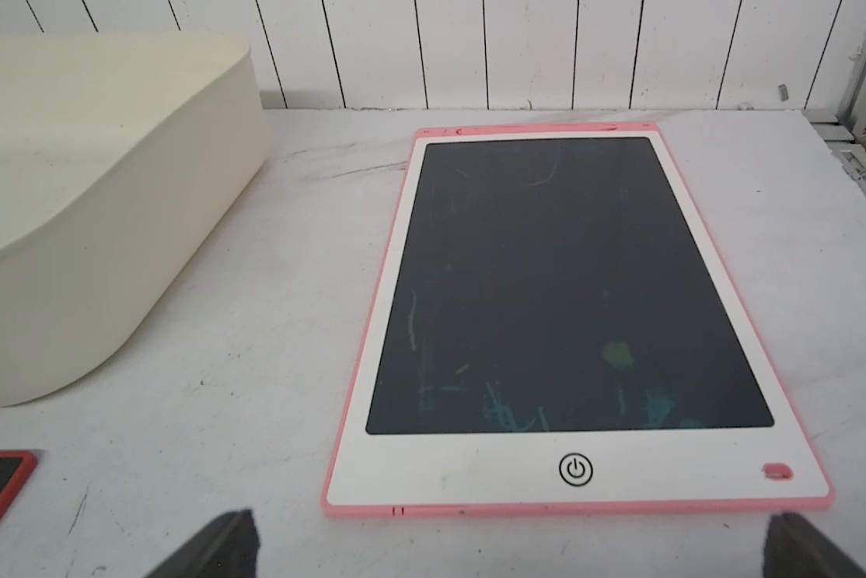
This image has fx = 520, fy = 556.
[request] How much left-right adjustment before the fingers are lined up with the writing tablet at pixel (567, 380) (centimetres)?
[reply] right by 2.5 cm
[request] Is the gripper going to be short of the writing tablet at pixel (567, 380) even after moving 30 cm in the direction it points?
[reply] no
